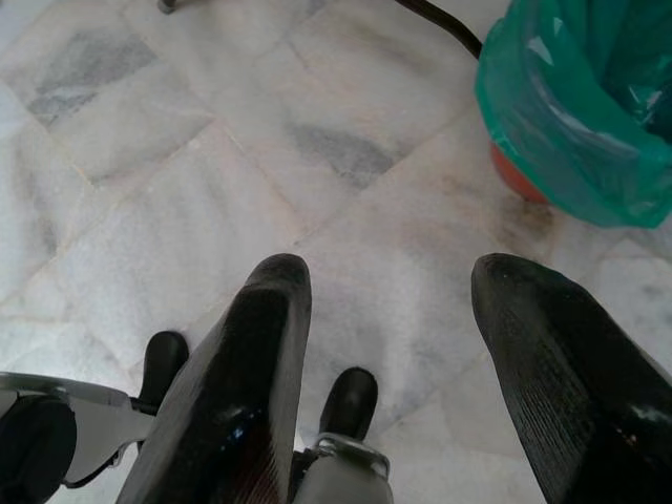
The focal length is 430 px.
Prompt: Camera-wise, the spot at (443, 194) or the spot at (100, 455), which is closer?
Response: the spot at (100, 455)

Prompt: camera to the spot at (34, 148) distance pls
I need it in mm.
Response: about 779 mm

Prompt: How far does the spot at (281, 57) lie from the point of view of this shot? I need it in mm.
Response: about 774 mm

